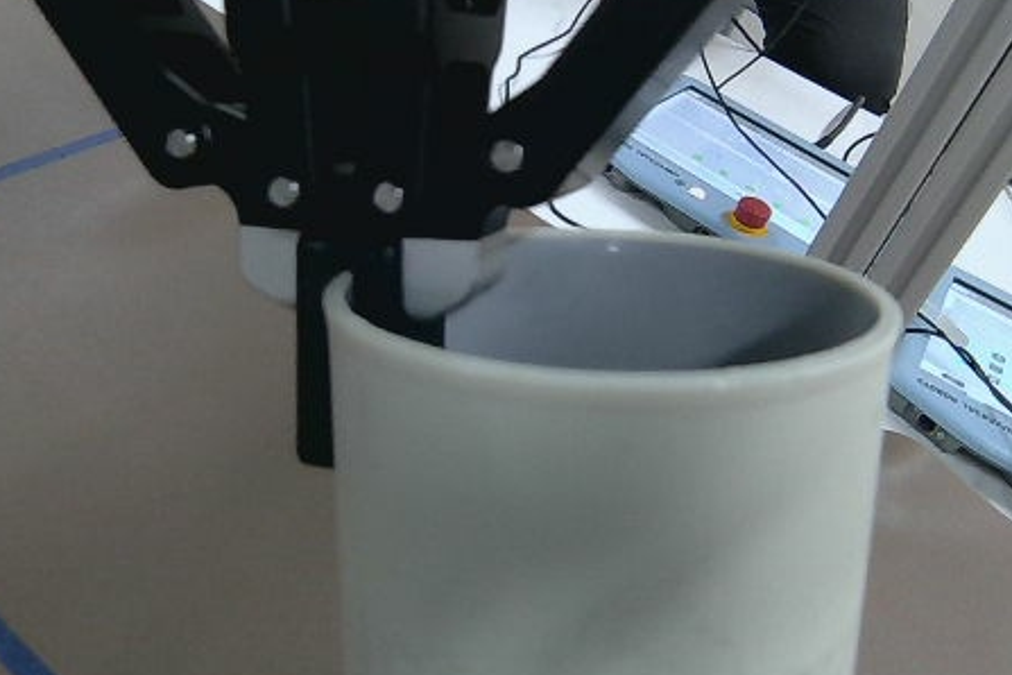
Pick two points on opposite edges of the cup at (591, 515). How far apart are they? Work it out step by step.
Real size ~ 7.6 cm
Edges: (338, 515), (870, 515)
Apparent size = 870 - 338 = 532 px
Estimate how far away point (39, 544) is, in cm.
40.6
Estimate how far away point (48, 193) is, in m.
0.57
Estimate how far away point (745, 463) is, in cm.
12.8
